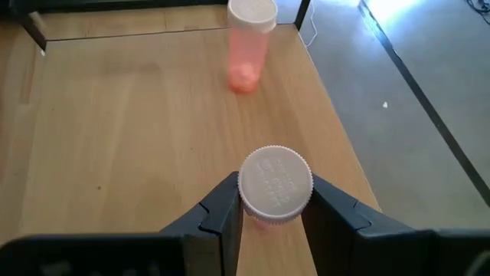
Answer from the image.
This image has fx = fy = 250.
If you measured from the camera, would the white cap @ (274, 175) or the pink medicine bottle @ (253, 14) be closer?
The white cap

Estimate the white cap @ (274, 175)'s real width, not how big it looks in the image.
2.6 cm

